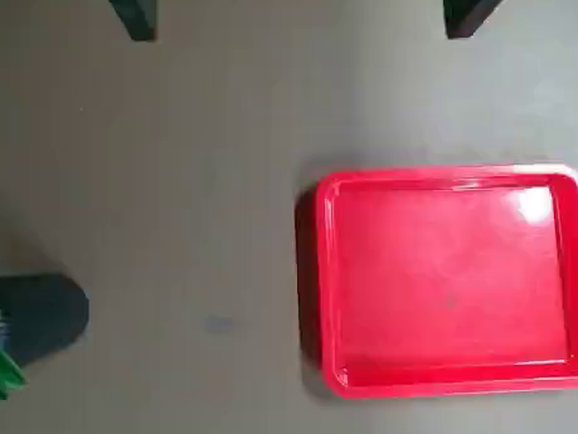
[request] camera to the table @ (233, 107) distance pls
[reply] 61.5 cm.
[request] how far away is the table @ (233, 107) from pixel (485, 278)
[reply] It comes to 37.9 cm.
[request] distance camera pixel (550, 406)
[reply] Somewhere near 59.9 cm.
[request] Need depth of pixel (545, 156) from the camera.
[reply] It's 62.9 cm away.
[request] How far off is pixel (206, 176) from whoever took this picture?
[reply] 60.5 cm, roughly.
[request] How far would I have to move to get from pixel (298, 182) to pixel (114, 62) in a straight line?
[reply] Approximately 28.3 cm.
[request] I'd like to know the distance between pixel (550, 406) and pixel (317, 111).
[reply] Estimated: 45.6 cm.
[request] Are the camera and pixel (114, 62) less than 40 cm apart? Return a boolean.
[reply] False
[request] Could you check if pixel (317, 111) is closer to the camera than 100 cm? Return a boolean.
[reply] True
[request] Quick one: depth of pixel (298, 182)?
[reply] 61.0 cm, roughly.
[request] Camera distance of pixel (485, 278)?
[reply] It's roughly 60.9 cm from the lens.
